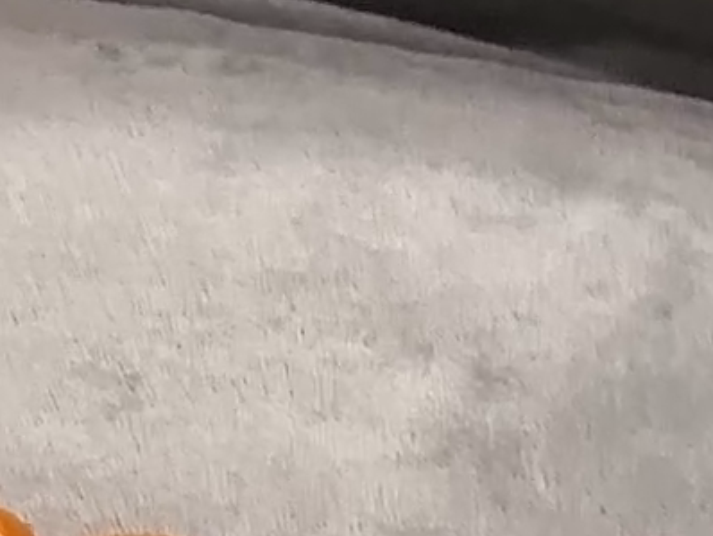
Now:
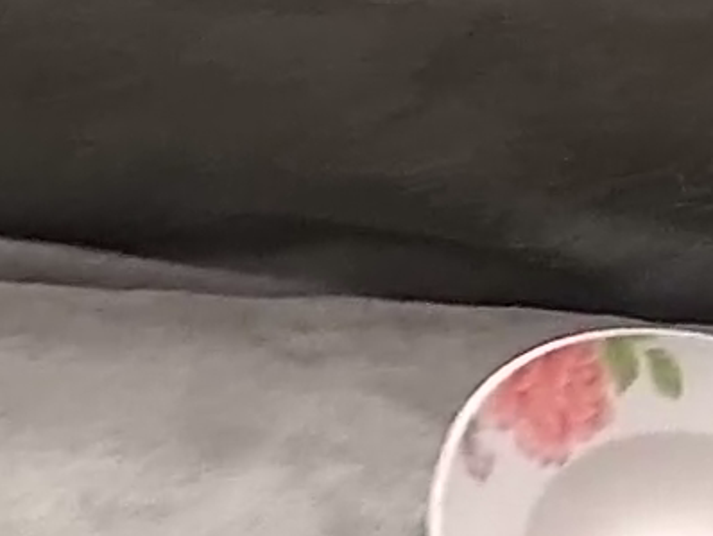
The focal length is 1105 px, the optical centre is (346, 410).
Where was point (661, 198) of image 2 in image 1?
out of view
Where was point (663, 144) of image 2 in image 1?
out of view
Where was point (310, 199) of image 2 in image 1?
out of view
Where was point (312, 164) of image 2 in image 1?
out of view
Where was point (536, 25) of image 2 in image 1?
out of view
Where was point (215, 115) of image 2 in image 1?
out of view
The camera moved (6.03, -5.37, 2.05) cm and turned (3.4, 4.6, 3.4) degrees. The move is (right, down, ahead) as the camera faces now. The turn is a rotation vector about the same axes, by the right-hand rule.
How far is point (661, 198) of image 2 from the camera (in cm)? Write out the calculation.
Same point in image 1: out of view, so can't triangulate
Estimated depth ≈ 33.1 cm
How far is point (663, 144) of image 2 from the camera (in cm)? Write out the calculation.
Same point in image 1: out of view, so can't triangulate
Estimated depth ≈ 31.5 cm
